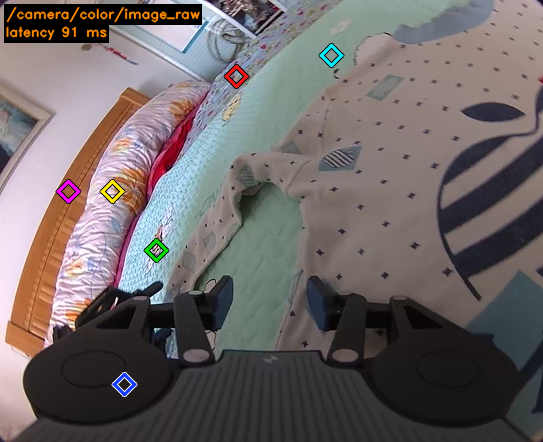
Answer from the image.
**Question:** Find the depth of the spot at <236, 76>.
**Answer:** Around 83.8 cm

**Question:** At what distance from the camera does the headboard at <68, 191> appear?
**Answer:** Around 102.9 cm

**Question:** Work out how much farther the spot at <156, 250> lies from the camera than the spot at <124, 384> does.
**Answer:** Around 52.2 cm

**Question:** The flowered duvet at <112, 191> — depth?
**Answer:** Around 83.6 cm

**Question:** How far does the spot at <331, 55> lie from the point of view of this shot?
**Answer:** Around 29.3 cm

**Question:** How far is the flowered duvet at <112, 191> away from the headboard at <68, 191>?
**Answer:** Around 52.1 cm

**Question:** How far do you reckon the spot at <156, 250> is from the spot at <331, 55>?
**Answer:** Around 54.2 cm

